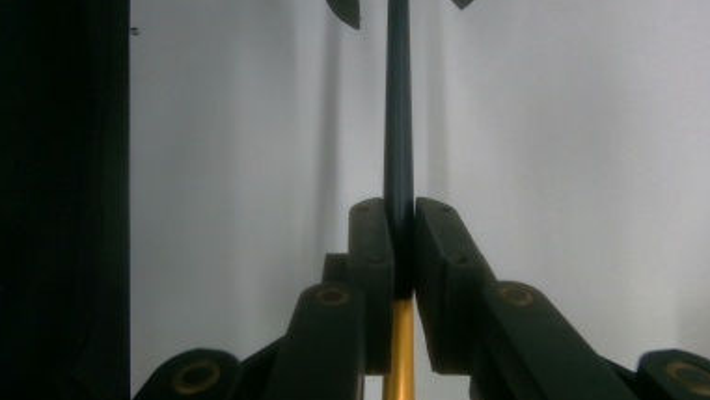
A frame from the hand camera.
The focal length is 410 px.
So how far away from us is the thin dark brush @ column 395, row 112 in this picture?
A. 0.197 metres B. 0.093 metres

B

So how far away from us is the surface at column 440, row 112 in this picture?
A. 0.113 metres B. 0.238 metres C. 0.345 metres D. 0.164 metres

D

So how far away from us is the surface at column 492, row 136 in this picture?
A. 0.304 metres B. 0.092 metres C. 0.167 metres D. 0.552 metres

C

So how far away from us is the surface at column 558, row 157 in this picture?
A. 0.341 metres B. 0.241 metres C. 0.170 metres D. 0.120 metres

C

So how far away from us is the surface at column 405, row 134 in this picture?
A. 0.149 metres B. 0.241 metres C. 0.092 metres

C

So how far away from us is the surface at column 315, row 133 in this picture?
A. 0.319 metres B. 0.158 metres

B

